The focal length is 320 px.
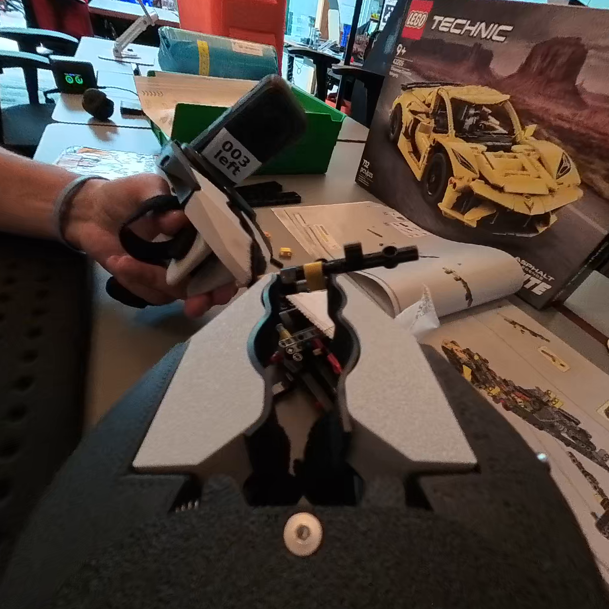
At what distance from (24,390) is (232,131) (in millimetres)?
222

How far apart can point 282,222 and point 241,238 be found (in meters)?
0.293

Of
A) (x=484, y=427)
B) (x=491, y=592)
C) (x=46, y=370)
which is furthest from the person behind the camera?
(x=46, y=370)

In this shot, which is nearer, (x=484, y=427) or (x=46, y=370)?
(x=484, y=427)

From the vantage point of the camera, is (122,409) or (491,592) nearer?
(491,592)

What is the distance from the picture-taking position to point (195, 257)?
7.14 inches

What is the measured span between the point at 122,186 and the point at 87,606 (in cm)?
24.7

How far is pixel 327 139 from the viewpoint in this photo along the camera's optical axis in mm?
568

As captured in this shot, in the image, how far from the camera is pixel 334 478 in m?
0.202

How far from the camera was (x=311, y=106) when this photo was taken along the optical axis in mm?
637

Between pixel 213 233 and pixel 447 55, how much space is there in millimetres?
446

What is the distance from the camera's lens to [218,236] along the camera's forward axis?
0.538ft

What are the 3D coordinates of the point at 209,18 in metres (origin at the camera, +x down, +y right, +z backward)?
(-0.980, -0.326, -1.136)

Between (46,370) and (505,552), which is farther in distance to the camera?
(46,370)

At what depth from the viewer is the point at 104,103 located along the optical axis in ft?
2.005

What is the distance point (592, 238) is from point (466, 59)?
0.263 meters

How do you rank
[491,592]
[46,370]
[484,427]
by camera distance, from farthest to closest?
[46,370] → [484,427] → [491,592]

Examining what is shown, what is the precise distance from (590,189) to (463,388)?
375 mm

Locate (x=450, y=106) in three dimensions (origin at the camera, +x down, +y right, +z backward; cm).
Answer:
(-26.0, 19.2, -42.9)

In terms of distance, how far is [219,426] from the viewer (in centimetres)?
7.0

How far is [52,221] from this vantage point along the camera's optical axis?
27.3 centimetres

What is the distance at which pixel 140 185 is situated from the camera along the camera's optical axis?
0.223m

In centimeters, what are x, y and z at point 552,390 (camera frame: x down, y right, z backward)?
(7.9, 22.4, -28.6)
